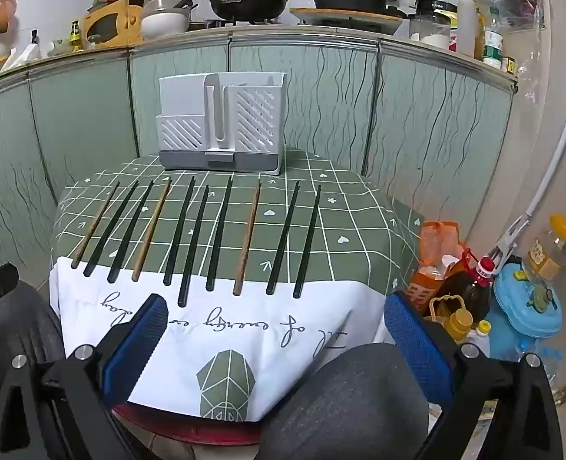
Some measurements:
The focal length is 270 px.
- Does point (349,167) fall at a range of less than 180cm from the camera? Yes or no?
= Yes
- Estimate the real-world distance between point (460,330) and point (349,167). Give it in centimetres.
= 57.8
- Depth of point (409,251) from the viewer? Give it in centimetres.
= 39.3
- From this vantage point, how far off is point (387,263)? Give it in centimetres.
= 33.0
